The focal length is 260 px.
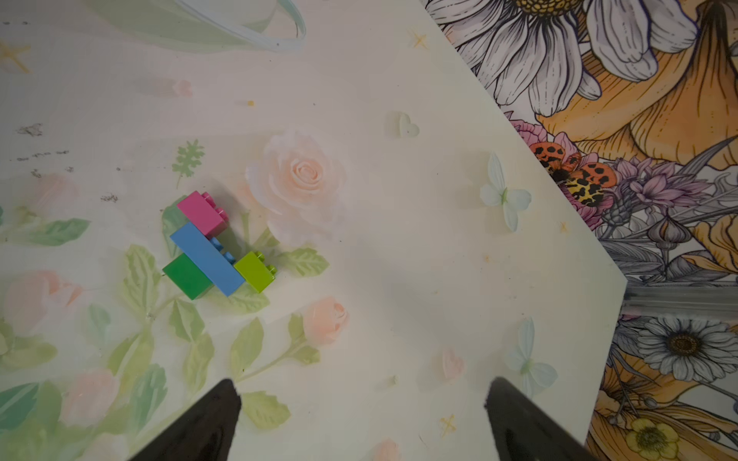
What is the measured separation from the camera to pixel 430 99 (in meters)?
0.391

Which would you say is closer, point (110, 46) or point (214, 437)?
point (214, 437)

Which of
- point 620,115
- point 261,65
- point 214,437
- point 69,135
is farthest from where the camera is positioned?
point 620,115

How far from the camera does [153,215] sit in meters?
0.234

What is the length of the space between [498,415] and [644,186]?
54.6 cm

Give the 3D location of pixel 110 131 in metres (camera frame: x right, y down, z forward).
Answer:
(-0.223, -0.090, 0.229)

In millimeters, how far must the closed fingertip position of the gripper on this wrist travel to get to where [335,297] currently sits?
200

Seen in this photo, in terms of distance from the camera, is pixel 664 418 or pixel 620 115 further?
pixel 664 418

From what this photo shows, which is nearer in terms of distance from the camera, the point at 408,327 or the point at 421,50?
the point at 408,327

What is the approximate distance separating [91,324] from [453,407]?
1.282ft

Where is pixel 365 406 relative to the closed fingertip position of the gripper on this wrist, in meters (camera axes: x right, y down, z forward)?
(0.003, 0.124, 0.197)

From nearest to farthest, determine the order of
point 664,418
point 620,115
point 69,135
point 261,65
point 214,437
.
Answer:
point 214,437
point 69,135
point 261,65
point 620,115
point 664,418

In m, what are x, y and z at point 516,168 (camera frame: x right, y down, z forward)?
(0.271, -0.118, 0.453)

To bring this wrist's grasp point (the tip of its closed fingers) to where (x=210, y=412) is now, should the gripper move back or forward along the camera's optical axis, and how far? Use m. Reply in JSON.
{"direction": "back", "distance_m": 0.019}

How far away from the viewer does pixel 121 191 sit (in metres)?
0.226

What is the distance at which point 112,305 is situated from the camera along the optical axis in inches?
8.46

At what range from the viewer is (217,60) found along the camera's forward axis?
27.2 centimetres

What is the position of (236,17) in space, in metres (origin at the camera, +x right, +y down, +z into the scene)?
(-0.139, -0.231, 0.287)

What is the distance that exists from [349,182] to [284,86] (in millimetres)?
126

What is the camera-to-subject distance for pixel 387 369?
0.308 meters

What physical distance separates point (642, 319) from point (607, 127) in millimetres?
388

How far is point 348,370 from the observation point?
289mm

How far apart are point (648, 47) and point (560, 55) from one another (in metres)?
0.086

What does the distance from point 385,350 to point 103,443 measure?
0.258m

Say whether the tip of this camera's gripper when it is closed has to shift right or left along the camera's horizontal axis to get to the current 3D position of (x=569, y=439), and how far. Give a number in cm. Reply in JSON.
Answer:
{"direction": "right", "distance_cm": 5.2}

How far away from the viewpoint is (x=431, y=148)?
380mm

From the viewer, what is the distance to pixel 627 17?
0.987ft
